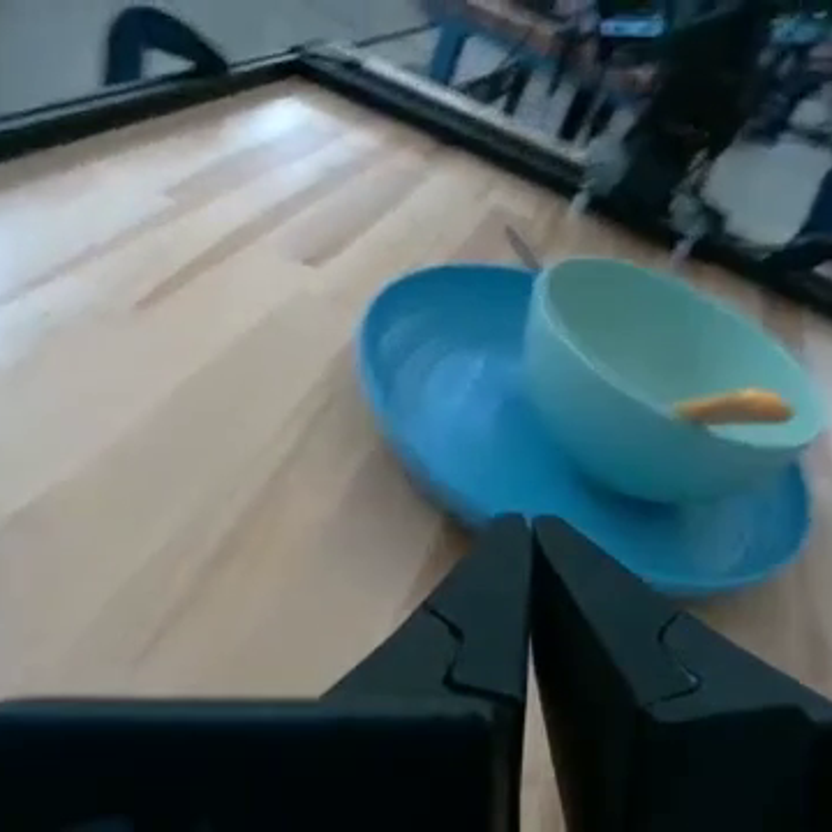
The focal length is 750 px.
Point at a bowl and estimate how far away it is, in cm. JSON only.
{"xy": [639, 345], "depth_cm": 41.8}
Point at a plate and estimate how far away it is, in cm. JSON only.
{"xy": [470, 440], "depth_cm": 37.2}
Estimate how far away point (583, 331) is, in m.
0.399
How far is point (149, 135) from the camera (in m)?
0.529
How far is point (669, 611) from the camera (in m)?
0.075
